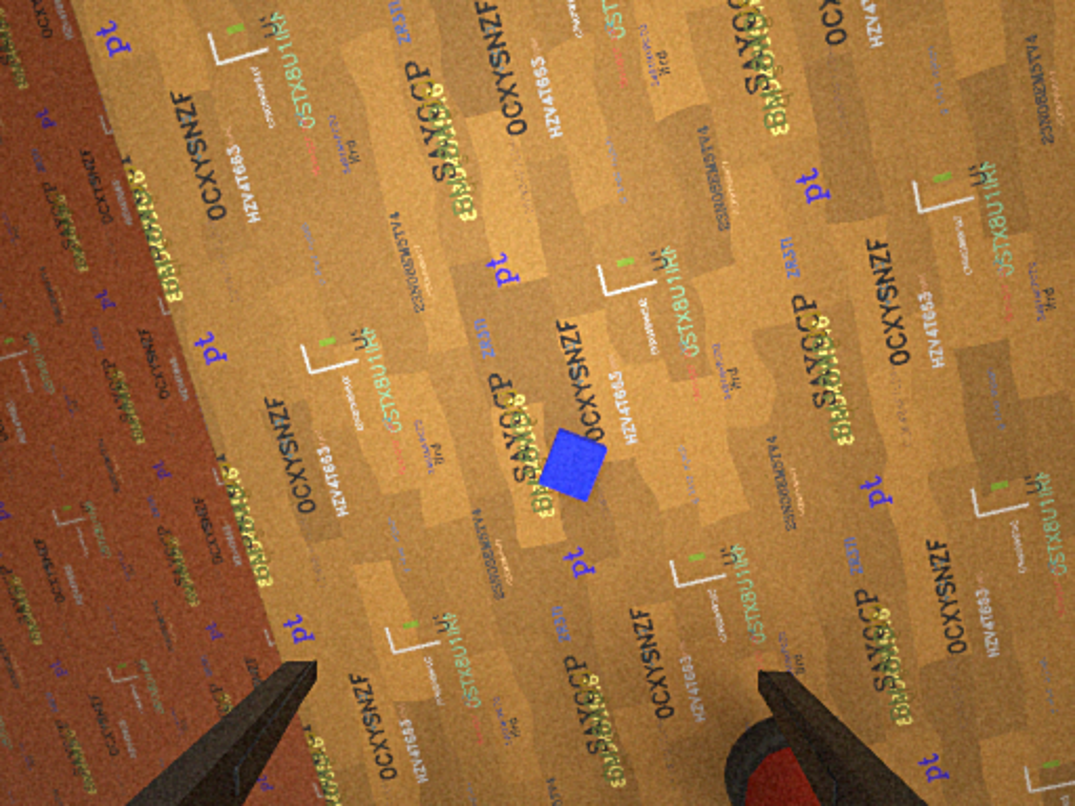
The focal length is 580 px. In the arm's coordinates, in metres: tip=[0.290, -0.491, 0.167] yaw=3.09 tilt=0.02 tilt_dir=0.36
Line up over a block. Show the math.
Block: pixel (572, 464)
Where the gripper would land: (548, 467)
Offset right in the image ≈ 0.015 m
Offset up in the image ≈ 0.002 m
Image right, in the arm's axes = (cos(yaw), sin(yaw)) = (cos(3.09), sin(3.09)) = (-0.999, 0.052)
Image up, in the arm's axes = (-sin(yaw), cos(yaw)) = (-0.052, -0.999)
Move = offset right × image right + offset up × image up = 0.015 × (-0.999, 0.052) + 0.002 × (-0.052, -0.999) = (-0.015, -0.001) m
New position = tip + move = (0.290, -0.491) + (-0.015, -0.001) = (0.275, -0.492) m
Length of the move = √((-0.015)² + (-0.001)²) = 0.015 m
Already lined up (within 0.02 m)? 0.015 < 0.02, so yes
